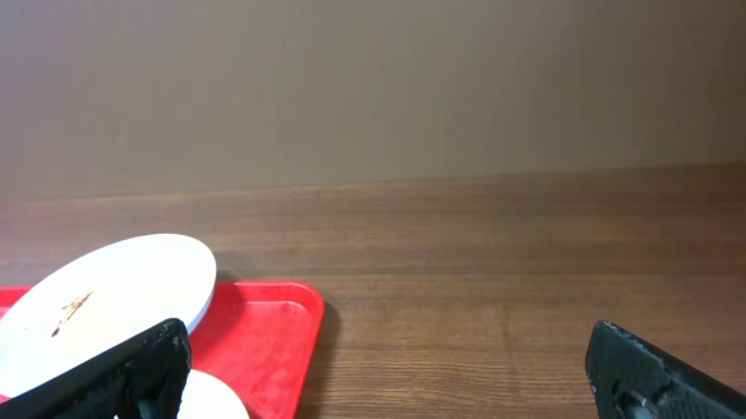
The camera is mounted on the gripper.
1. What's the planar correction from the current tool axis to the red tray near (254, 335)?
left 0.116 m / down 0.191 m
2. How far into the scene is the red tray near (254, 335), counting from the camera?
roughly 0.354 m
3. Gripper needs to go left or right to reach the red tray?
left
